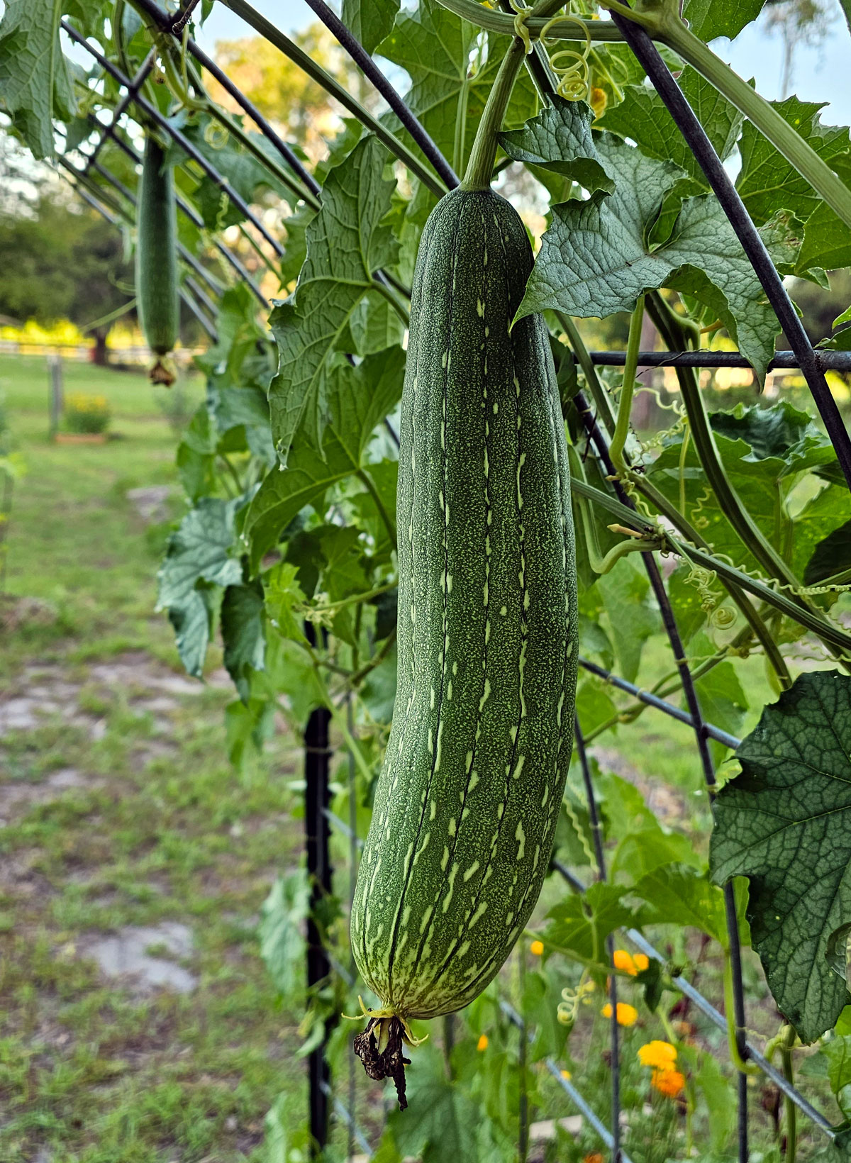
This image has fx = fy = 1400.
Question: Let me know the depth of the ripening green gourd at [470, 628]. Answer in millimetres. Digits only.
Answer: 581

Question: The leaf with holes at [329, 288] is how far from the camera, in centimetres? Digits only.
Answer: 67.9

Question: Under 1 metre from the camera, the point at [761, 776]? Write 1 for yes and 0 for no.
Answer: 1

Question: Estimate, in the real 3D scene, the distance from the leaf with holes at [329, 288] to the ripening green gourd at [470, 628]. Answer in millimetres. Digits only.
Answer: 200

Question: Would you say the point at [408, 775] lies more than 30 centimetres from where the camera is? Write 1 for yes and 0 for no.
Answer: 1

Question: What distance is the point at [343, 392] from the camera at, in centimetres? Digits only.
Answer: 80.4

